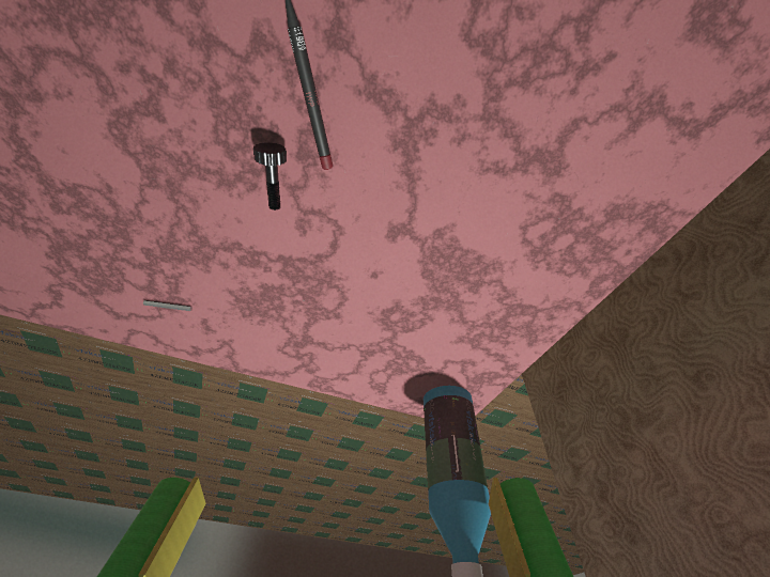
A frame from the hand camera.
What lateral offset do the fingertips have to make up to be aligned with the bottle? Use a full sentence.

The lateral move that lines the hand up with the bottle is 0.090 m to the right.

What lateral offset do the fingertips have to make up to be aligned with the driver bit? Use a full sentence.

The lateral move that lines the hand up with the driver bit is 0.230 m to the left.

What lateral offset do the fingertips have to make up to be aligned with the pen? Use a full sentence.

The lateral move that lines the hand up with the pen is 0.040 m to the left.

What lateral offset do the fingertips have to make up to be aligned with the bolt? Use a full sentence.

The lateral move that lines the hand up with the bolt is 0.073 m to the left.

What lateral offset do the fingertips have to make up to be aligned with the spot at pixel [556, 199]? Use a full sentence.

The lateral move that lines the hand up with the spot at pixel [556, 199] is 0.157 m to the right.

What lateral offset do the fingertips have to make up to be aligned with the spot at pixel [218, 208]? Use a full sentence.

The lateral move that lines the hand up with the spot at pixel [218, 208] is 0.137 m to the left.

